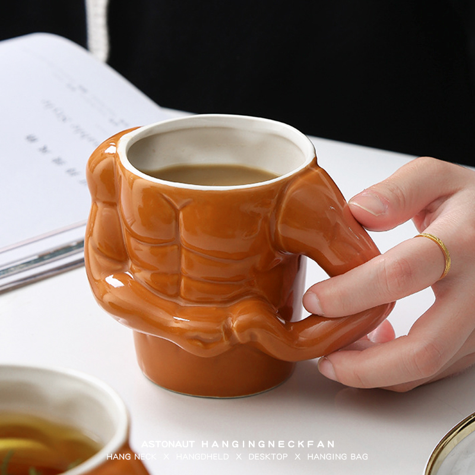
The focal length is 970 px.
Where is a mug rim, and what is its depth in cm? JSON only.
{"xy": [216, 123], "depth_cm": 44.9}
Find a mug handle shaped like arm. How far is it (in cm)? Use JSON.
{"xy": [333, 251], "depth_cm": 41.2}
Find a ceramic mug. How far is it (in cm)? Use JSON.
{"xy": [220, 252], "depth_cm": 40.2}
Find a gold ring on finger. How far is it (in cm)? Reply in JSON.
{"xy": [443, 250], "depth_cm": 41.6}
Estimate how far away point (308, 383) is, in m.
0.451
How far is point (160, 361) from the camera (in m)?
0.439
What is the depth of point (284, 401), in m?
0.440
